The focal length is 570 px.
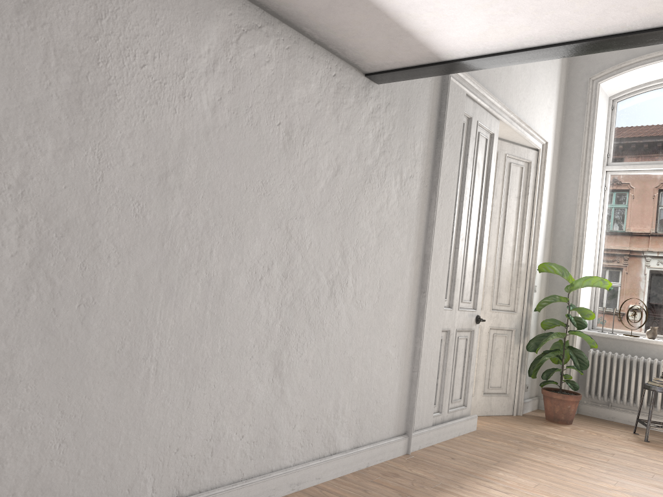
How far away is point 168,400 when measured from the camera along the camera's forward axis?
250 centimetres

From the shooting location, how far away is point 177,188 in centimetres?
247

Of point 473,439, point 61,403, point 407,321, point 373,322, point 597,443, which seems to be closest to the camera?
point 61,403

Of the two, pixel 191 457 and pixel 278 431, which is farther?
pixel 278 431

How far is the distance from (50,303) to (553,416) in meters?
5.22

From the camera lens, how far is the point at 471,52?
3.02m

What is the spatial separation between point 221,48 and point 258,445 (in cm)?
196

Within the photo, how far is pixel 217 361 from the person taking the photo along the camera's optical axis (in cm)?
271

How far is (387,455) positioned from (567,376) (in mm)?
3054

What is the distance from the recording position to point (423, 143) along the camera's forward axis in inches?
163

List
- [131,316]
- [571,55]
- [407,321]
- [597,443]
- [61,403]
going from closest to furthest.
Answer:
[61,403] → [131,316] → [571,55] → [407,321] → [597,443]

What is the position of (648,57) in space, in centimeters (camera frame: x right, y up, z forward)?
(342, 211, 620)

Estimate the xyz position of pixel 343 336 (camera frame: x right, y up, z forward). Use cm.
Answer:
(7, -50, 350)

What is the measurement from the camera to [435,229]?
4359mm

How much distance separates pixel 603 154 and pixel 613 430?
316 cm

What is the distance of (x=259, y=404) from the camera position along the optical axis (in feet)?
9.69

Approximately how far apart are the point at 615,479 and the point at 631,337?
8.35 feet

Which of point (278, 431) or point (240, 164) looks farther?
point (278, 431)

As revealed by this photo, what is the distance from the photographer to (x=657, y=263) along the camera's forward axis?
21.0ft

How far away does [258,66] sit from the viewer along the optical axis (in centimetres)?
281

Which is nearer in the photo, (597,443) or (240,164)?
(240,164)

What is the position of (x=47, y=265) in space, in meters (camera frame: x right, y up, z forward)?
(-1.01, -0.04, 2.05)

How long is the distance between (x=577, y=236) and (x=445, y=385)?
2841 millimetres
